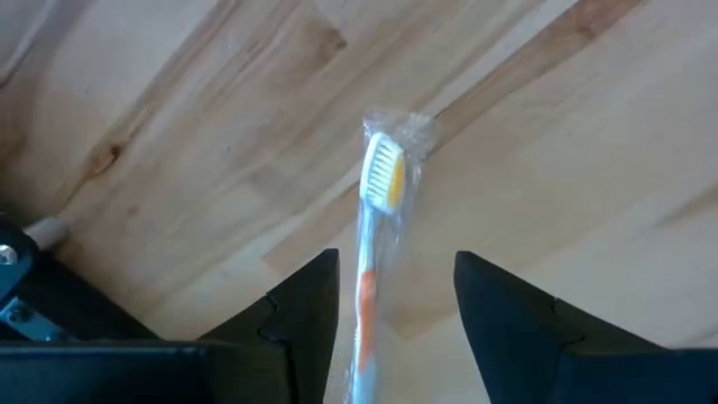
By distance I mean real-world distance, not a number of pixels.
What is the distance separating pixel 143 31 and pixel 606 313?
0.25 m

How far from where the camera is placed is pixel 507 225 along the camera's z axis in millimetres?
169

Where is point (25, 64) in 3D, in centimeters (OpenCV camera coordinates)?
(-13.3, -5.5, 14.2)

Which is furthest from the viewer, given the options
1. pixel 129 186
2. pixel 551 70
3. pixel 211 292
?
pixel 211 292

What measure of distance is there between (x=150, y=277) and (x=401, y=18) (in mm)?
169

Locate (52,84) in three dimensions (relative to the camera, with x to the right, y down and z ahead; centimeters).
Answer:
(-12.5, -4.9, 14.5)

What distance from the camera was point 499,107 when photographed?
0.482 feet

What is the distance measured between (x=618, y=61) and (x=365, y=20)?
9.9 cm

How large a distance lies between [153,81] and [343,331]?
14.9 centimetres

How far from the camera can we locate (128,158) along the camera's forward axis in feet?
0.52

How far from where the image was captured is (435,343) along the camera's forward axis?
0.20 meters

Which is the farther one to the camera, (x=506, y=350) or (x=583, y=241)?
(x=583, y=241)

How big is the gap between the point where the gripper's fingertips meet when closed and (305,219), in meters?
0.07

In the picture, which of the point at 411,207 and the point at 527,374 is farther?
the point at 411,207

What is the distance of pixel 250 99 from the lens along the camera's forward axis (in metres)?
0.15

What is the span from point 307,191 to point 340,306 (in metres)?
0.07

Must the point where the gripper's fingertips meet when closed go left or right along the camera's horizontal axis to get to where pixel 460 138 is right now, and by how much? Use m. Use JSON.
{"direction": "right", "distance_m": 0.032}

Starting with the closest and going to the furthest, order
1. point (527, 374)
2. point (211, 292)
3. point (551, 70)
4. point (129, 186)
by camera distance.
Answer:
point (527, 374) < point (551, 70) < point (129, 186) < point (211, 292)

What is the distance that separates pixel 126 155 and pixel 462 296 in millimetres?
151

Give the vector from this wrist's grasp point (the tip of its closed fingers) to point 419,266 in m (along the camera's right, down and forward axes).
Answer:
(0.018, 0.011, 0.070)

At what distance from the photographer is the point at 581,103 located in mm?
146

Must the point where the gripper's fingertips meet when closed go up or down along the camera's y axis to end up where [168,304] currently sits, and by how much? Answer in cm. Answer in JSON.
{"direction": "down", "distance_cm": 3.4}

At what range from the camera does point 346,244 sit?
0.17 metres

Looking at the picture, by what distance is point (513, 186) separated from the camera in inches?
6.35

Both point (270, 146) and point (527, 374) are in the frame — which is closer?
point (527, 374)

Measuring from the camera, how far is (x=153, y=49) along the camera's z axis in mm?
139

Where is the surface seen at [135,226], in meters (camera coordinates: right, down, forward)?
(-0.108, 0.010, 0.172)
